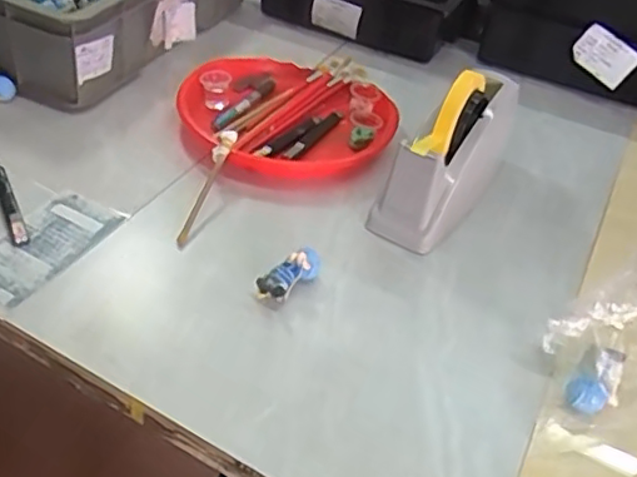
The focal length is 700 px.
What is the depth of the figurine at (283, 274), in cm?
61.0
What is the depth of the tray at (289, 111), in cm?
81.1
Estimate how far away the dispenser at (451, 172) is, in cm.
71.8
